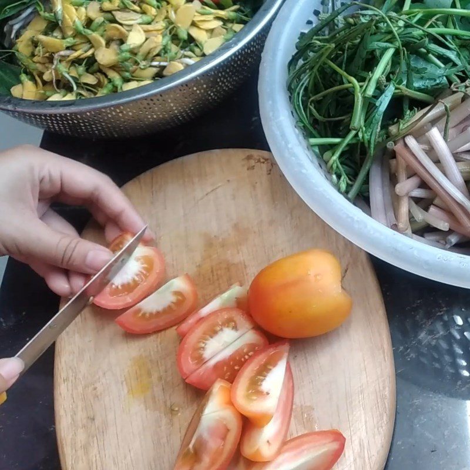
Query: Check whether the distance from the camera to the tomato slice seen at (272,430) exceeds 96 centimetres.
Result: No.
Query: Can you tell me which is farther away, the tomato seen at (299,295) or the surface at (109,217)?
Result: The surface at (109,217).
Query: farther from camera: the surface at (105,76) than the surface at (272,285)?
Result: Yes.
Query: What's the depth of the kitchen knife in this frame? Spell it out.
Result: Fifty-four centimetres.
Query: what is distance of the surface at (33,172) to the camera
Spell it out.
Result: Fifty-six centimetres.
